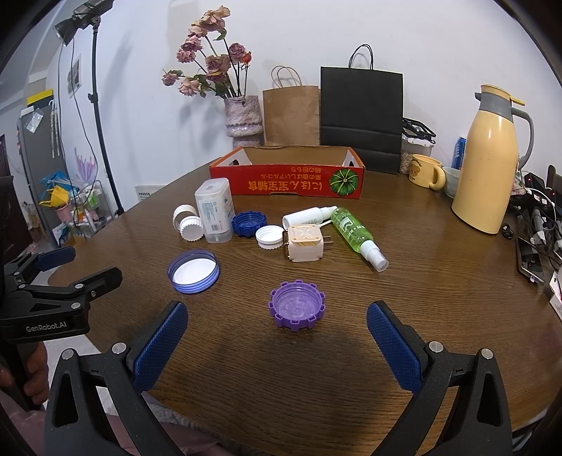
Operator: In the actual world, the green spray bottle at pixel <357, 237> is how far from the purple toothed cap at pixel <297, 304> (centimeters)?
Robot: around 12.5 cm
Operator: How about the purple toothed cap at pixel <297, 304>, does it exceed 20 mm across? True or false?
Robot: true
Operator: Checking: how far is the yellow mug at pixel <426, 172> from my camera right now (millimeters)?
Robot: around 462 mm
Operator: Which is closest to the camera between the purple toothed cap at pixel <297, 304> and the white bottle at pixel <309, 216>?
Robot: the purple toothed cap
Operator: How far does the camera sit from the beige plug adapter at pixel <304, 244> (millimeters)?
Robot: around 255 mm
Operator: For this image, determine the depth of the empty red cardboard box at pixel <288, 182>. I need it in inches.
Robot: around 16.7 in
